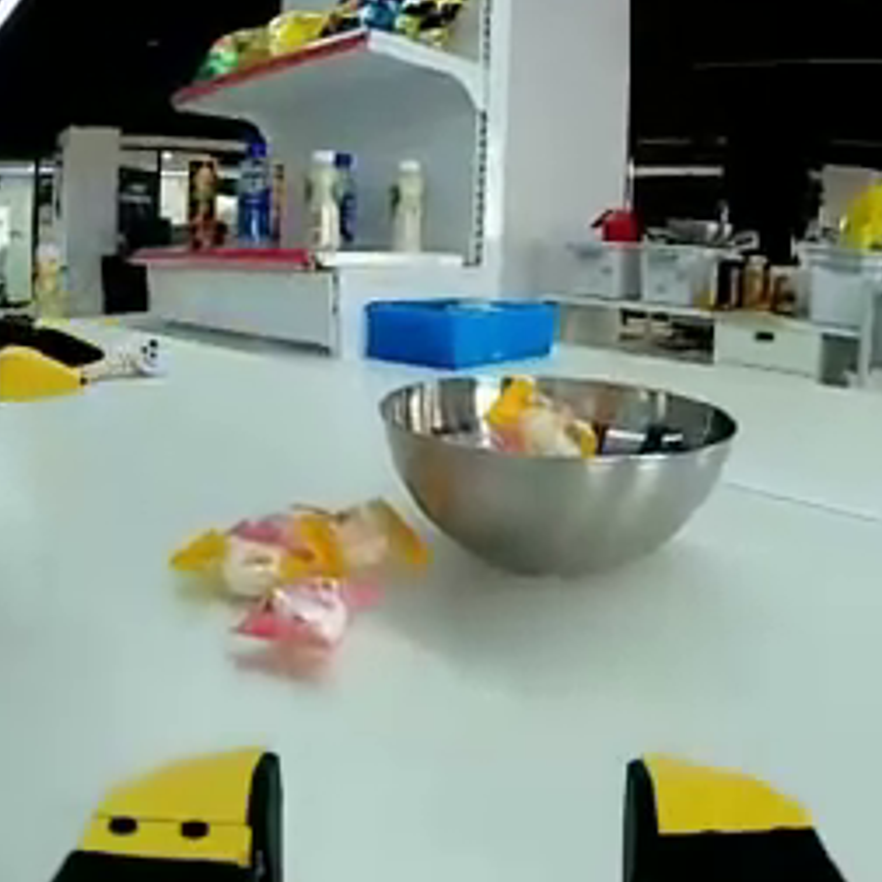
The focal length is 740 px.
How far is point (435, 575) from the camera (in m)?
0.40
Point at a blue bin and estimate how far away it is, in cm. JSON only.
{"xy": [439, 330], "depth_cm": 108.2}
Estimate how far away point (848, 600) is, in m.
0.37
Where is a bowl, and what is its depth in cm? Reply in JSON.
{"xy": [540, 516], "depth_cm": 33.6}
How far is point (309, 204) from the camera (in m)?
1.22
